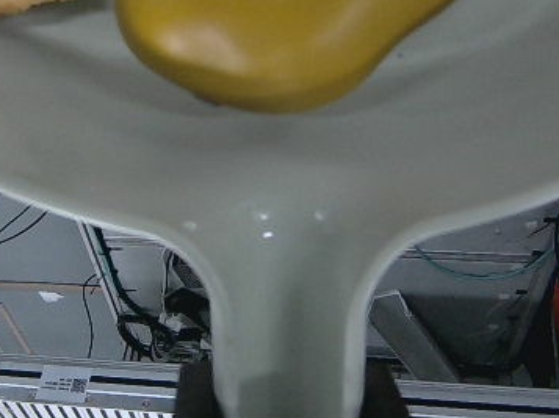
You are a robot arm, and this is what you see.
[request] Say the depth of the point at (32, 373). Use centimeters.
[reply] Maybe 100.1 cm.
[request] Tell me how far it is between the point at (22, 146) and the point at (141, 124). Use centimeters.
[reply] I'd say 3.0 cm.
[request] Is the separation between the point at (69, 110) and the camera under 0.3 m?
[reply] yes
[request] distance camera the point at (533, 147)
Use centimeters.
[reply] It's about 15.5 cm away.
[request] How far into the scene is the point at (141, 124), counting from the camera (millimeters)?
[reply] Estimated at 167 mm.
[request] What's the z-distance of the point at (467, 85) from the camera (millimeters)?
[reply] Approximately 177 mm.
